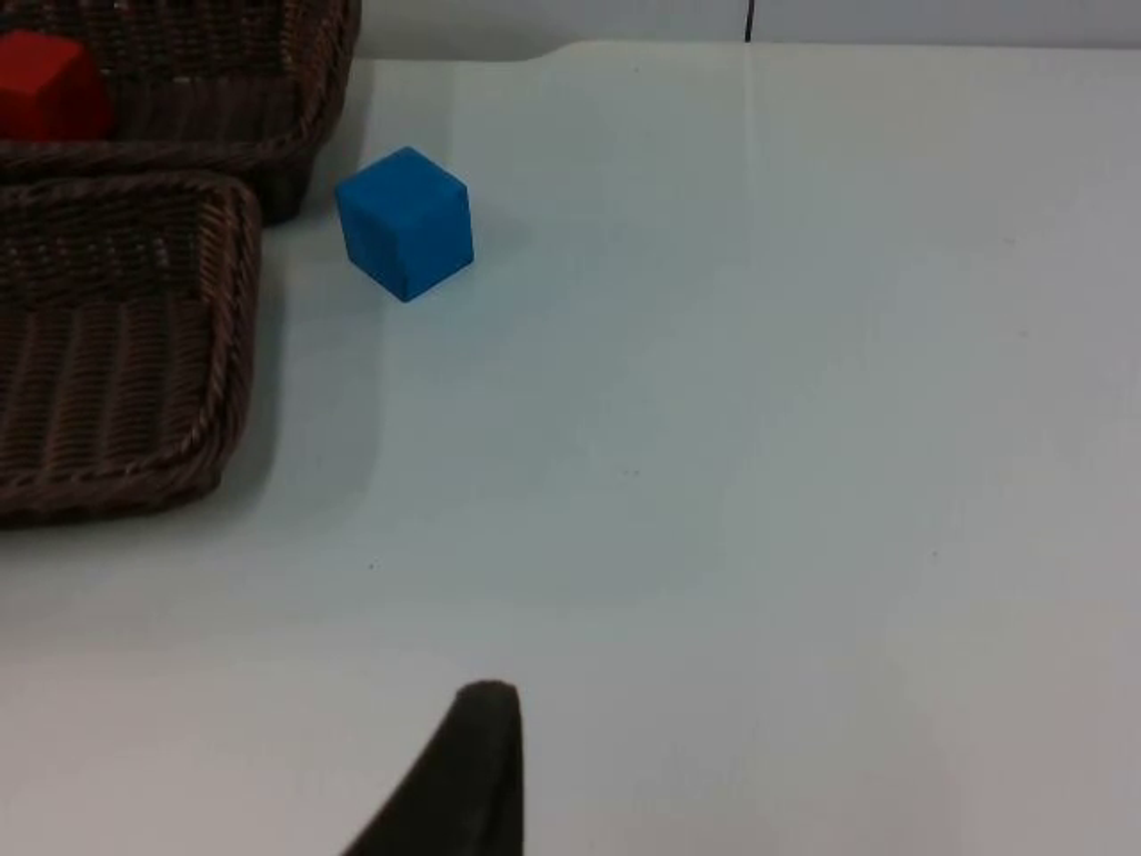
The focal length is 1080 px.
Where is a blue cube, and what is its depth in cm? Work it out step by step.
Location: (405, 222)
Endpoints: (372, 162), (442, 281)
Size in the image = sqrt((442 - 372)^2 + (281 - 162)^2) = 138 px
Physical size: about 6.9 cm
Distance from the camera = focal length * physical size / size in the image = 1080 * 6.9 / 138 = 54.0 cm
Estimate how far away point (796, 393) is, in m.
0.525
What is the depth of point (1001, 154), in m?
0.647
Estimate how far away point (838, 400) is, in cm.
52.3
